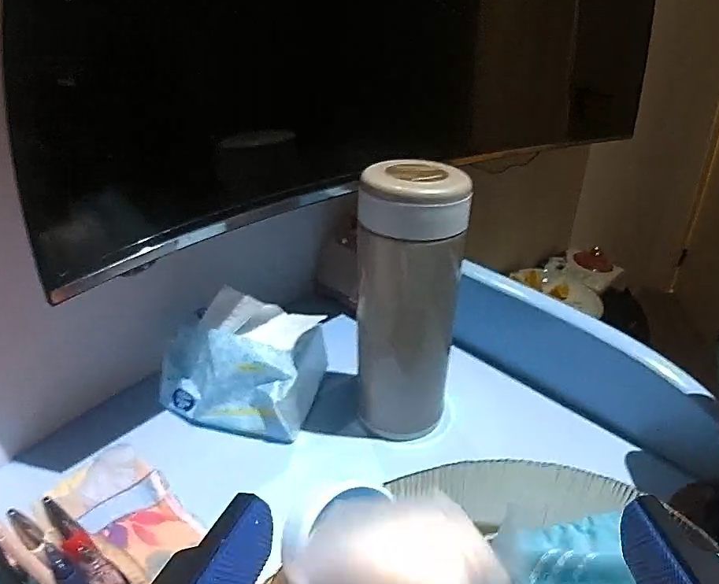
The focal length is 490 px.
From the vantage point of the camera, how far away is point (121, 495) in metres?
0.297

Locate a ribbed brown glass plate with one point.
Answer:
[526, 479]

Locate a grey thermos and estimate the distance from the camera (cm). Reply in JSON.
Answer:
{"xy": [413, 297], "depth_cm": 30.3}

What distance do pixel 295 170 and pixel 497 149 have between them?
26.1 centimetres

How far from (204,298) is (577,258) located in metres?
0.903

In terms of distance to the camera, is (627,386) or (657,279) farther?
(657,279)

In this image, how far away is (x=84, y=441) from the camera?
1.165ft

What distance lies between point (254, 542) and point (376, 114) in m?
0.331

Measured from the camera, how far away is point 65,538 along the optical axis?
0.129 metres

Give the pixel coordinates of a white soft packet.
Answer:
(396, 564)

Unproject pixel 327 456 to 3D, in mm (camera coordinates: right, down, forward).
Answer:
(-26, 123, 352)

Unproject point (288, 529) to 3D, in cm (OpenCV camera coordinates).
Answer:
(-3.5, 10.4, 19.6)

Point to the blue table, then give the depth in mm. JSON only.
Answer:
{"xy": [526, 345], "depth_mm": 416}

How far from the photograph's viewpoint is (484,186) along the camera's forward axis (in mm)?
702

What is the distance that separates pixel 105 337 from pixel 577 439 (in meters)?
0.416

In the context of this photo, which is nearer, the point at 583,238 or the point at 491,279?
the point at 491,279

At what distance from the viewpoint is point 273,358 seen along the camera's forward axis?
35.9 cm

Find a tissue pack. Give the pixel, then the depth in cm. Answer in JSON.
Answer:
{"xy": [242, 368], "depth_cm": 35.9}

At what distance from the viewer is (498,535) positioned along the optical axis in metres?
0.265

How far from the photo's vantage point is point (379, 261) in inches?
11.63

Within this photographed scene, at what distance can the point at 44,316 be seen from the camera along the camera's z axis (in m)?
0.332
